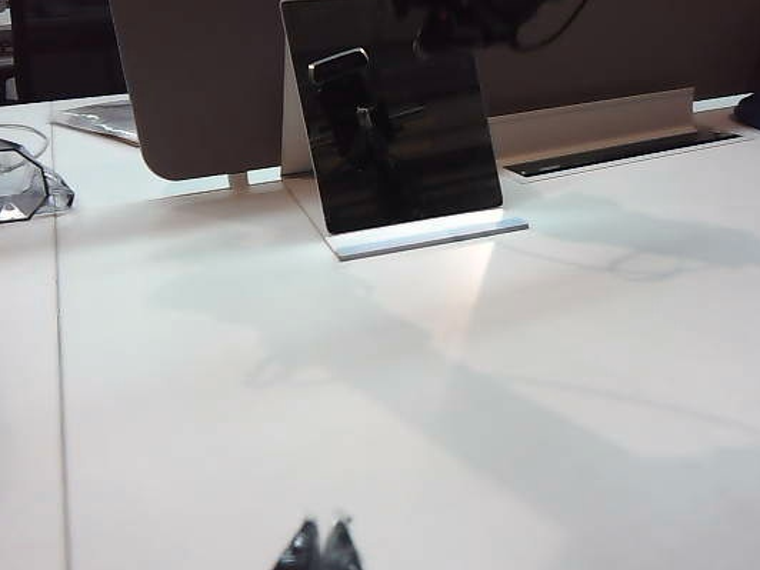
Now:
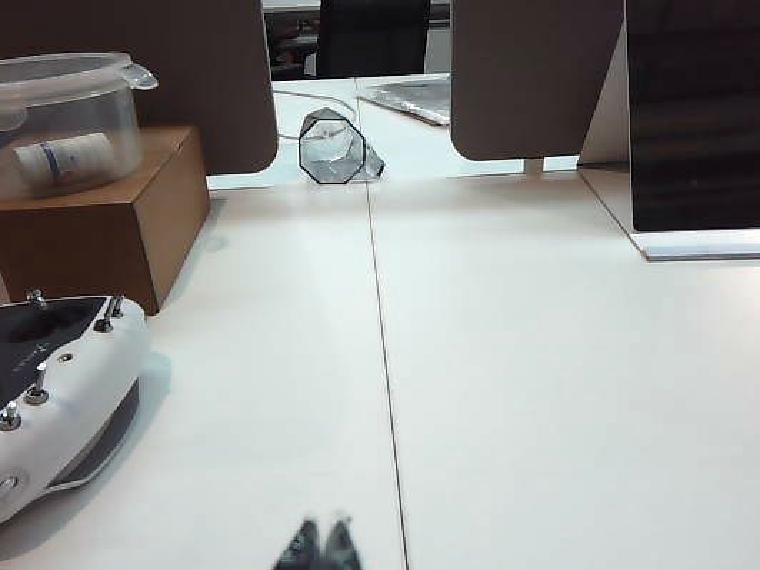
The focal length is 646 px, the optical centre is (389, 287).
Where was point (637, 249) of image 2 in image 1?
[332, 251]
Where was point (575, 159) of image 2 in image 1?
[277, 170]
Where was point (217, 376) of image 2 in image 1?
out of view
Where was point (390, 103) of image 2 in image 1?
[88, 126]
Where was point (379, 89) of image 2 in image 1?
[74, 112]
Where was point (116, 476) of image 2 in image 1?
out of view
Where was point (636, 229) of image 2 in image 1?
[330, 232]
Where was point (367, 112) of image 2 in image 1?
[62, 137]
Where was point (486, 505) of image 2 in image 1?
[163, 536]
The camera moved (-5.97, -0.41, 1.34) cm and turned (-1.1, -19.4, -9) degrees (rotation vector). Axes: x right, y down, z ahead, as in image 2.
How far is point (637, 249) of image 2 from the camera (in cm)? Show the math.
Same point in image 1: (332, 251)
Lens distortion: small
Without the rotation = (332, 251) rotated by (1.1, 19.4, 9) degrees = (561, 246)
Disparity in x = 561 − 637 = -76 px
Pixels from centre = 561 − 389 = 172 px
Depth = (focal length × move right − pixels from centre × move ahead) ÷ disparity = (646 × (-5.97) − 172 × 1.34) ÷ (-76) = (-3856.62 − 230.48) ÷ (-76) = -4087.1 ÷ (-76) = 53.8 cm
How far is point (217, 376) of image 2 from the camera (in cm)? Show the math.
Same point in image 1: out of view, so can't triangulate
Depth ≈ 40.6 cm
